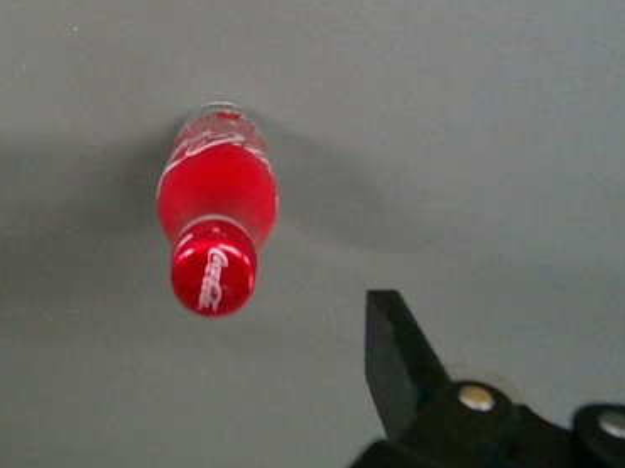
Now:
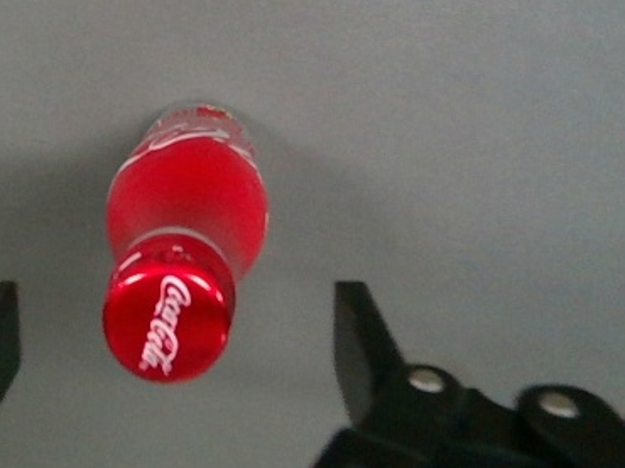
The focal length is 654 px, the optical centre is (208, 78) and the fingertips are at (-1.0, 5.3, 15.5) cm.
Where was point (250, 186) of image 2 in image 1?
[263, 179]
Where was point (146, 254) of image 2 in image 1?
[195, 234]
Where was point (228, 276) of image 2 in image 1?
[252, 246]
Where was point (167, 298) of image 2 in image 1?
[213, 262]
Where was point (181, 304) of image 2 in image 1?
[222, 266]
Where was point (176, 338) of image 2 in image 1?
[220, 288]
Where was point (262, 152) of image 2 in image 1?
[271, 142]
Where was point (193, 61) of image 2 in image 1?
[209, 72]
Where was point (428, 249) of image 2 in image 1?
[413, 212]
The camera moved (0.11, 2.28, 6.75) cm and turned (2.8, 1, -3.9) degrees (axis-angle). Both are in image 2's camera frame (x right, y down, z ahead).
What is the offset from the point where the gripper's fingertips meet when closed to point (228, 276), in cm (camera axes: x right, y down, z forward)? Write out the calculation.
In image 1: (252, 246)
Lens distortion: small
With the camera's turn undone = (252, 246) rotated by (-2.8, -1, 3.9) degrees = (228, 283)
Disparity in y = 283 − 276 = 7 px, too small to triangulate
Estimated depth ≈ 15.9 cm
Right of the camera = (x − centre x) × depth ÷ focal length = (228 − 208) × 15.9 ÷ 654 = 0.5 cm
Down from the camera = (y − centre y) × depth ÷ focal length = (276 − 78) × 15.9 ÷ 654 = 4.8 cm
From the fingertips = (right, down, depth) − fingertips = (0.5, 4.8, 15.9) − (-1.0, 5.3, 15.5) = (1.5, -0.5, 0.4) cm
Between the fingers? yes
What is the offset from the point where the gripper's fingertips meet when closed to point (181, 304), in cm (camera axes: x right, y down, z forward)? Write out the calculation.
In image 1: (222, 266)
Lens distortion: small, but the parallax is too slight for a reliable depth
Estimated depth ≈ 14.8 cm
Right of the camera = (x − centre x) × depth ÷ focal length = (181 − 208) × 14.8 ÷ 654 = -0.6 cm
Down from the camera = (y − centre y) × depth ÷ focal length = (304 − 78) × 14.8 ÷ 654 = 5.1 cm
From the fingertips = (right, down, depth) − fingertips = (-0.6, 5.1, 14.8) − (-1.0, 5.3, 15.5) = (0.4, -0.2, -0.7) cm
Between the fingers? yes
